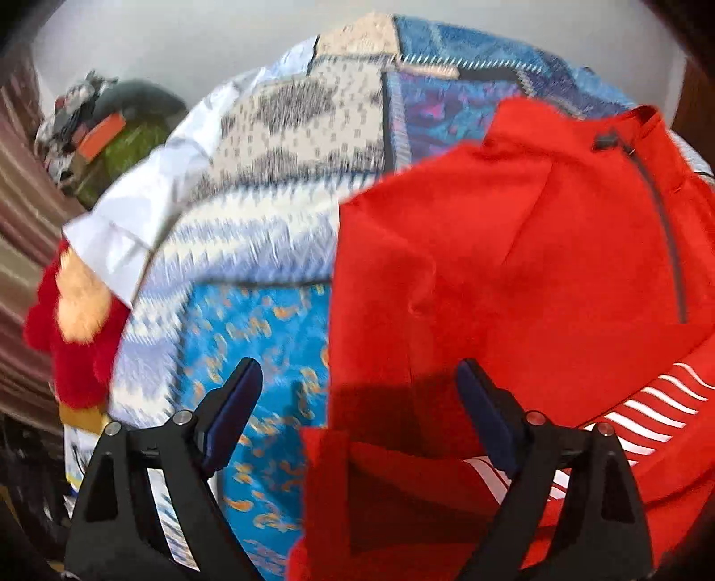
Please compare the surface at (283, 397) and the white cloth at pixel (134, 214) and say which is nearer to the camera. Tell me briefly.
The surface at (283, 397) is in front.
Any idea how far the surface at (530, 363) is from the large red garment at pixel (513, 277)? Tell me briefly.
Close to 0.047 m.
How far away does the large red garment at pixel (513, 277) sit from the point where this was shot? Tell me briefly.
Close to 0.131 m.
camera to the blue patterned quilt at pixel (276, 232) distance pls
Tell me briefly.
The depth is 0.205 m.
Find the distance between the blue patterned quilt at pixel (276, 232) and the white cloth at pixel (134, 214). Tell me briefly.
Straight line: 0.243 m.
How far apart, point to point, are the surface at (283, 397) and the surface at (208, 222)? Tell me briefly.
Around 0.176 m, point to point.
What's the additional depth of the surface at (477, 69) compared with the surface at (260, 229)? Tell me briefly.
About 0.072 m further away.
